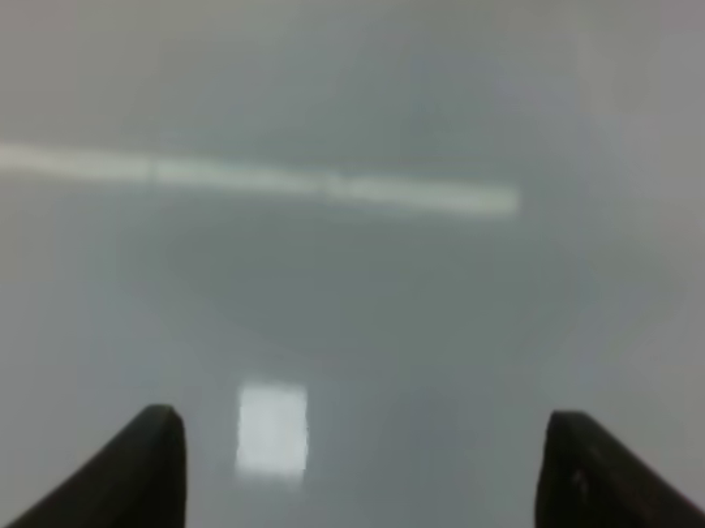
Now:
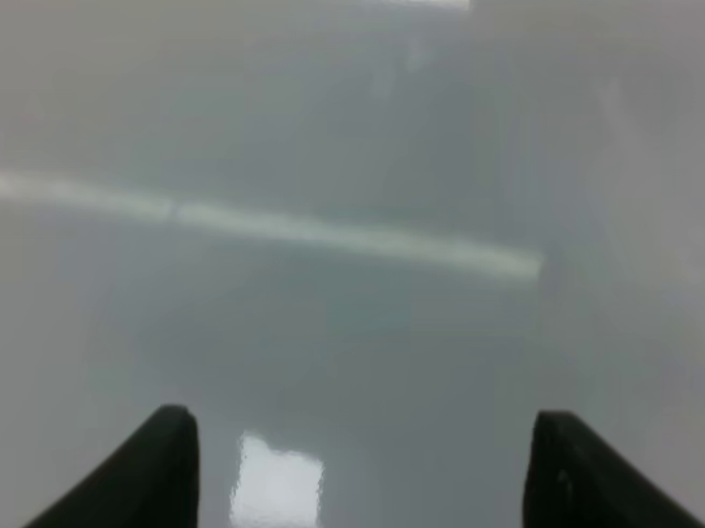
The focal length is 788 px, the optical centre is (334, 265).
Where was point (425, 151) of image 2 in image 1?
[366, 264]
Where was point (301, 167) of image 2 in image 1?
[246, 290]
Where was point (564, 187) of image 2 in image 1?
[506, 287]
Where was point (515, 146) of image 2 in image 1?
[454, 252]
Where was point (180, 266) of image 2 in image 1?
[137, 394]
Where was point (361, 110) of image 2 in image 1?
[299, 230]
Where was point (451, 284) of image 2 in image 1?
[403, 388]
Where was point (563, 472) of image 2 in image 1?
on the gripper
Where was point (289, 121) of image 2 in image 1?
[229, 247]
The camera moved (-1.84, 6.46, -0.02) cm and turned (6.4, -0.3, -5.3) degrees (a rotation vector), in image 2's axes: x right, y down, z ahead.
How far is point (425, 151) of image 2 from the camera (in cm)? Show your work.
In image 1: (366, 264)
Lens distortion: small
With the camera's turn undone = (366, 264) rotated by (-6.4, 0.3, 5.3) degrees = (366, 355)
Disparity in y = 355 - 151 = 204 px
Pixels from centre = 355 - 265 = 90 px
Depth = (focal length * move down - pixels from centre * move ahead) / disparity = (788 * 6.46 - 90 * (-0.02)) / 204 = (5090.48 - (-1.8)) / 204 = 5092.28 / 204 = 25.0 cm
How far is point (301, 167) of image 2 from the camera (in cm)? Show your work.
In image 1: (246, 290)
Lens distortion: small
With the camera's turn undone = (246, 290) rotated by (-6.4, 0.3, 5.3) degrees = (243, 370)
Disparity in y = 370 - 167 = 203 px
Pixels from centre = 370 - 265 = 105 px
Depth = (focal length * move down - pixels from centre * move ahead) / disparity = (788 * 6.46 - 105 * (-0.02)) / 203 = (5090.48 - (-2.1)) / 203 = 5092.58 / 203 = 25.1 cm
